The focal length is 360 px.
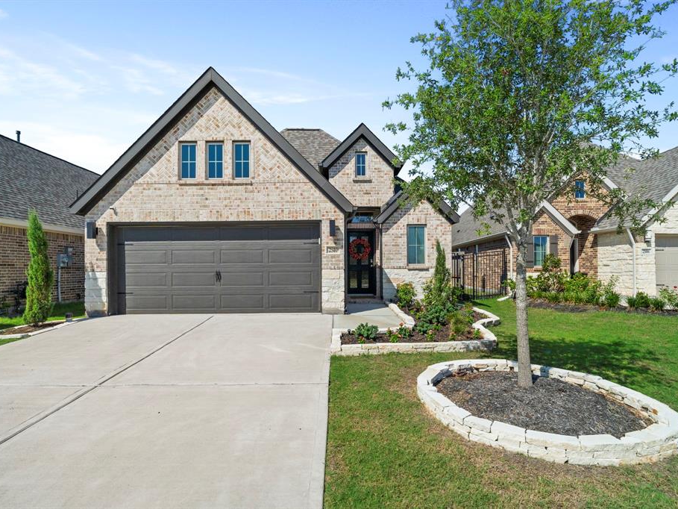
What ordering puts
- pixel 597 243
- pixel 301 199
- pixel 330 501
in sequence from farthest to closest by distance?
pixel 597 243
pixel 301 199
pixel 330 501

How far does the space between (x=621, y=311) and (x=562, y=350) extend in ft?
22.4

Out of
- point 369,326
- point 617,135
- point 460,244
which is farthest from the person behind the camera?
point 460,244

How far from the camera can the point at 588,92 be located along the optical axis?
15.2 ft

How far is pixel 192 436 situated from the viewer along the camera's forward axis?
386cm

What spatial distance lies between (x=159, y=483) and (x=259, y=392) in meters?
2.04

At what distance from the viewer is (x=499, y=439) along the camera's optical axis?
364 centimetres

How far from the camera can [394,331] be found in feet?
26.1

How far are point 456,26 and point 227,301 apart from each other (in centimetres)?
943

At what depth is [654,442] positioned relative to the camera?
11.3 ft

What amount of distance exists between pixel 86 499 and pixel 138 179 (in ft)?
33.6

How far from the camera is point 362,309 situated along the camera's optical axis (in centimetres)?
1238

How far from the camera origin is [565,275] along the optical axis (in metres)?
15.1

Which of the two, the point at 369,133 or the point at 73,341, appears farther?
the point at 369,133

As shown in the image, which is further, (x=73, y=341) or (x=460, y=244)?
(x=460, y=244)

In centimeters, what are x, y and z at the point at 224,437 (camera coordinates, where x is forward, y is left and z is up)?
(384, 121, -194)

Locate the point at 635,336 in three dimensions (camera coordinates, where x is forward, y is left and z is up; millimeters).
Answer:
(8723, -7077, -1950)

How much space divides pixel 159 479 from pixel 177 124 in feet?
34.9

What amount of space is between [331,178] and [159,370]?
497 inches

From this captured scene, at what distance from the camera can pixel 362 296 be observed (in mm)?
15474

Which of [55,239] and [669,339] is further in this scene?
[55,239]

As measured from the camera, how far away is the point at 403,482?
3.08 meters

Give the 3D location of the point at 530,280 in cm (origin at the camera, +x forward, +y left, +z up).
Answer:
(1498, -786, -106)
